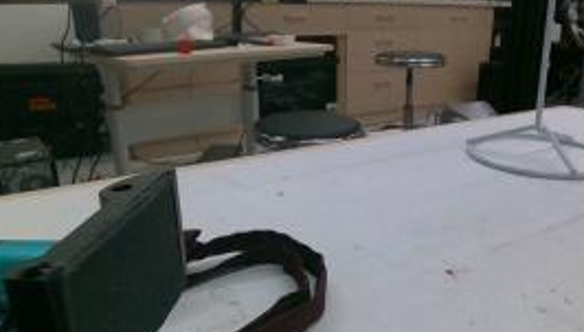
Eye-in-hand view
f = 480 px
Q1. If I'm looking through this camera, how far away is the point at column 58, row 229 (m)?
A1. 0.318 m

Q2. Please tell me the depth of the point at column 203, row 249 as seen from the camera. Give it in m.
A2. 0.263 m

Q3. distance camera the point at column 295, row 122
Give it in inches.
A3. 56.2 in

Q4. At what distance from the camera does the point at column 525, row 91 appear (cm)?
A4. 190.1 cm

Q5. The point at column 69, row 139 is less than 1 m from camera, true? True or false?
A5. false

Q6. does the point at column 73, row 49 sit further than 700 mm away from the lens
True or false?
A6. true

